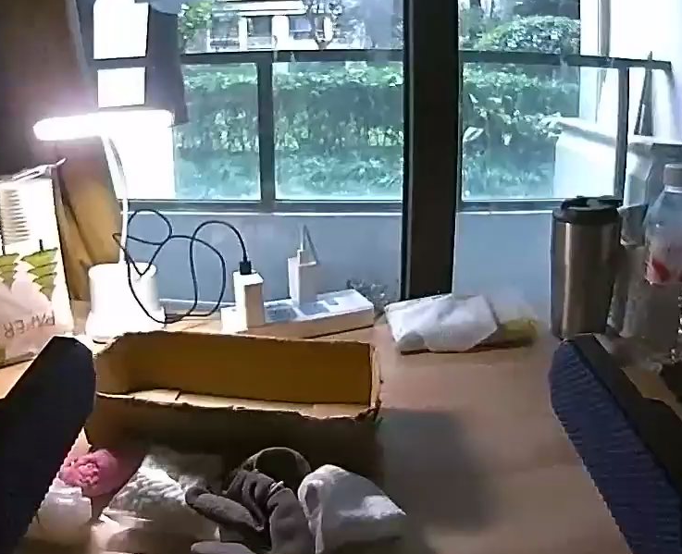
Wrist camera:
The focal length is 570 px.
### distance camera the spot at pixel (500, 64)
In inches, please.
Roughly 82.1 in

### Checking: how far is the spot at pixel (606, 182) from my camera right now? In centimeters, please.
Roughly 228.8 cm

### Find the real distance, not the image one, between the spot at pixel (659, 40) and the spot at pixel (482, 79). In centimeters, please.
Roughly 78.6 cm

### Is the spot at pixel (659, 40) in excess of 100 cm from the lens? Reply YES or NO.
YES

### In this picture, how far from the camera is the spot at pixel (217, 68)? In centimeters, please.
Roughly 189.9 cm

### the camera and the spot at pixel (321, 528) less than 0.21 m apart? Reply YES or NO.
NO

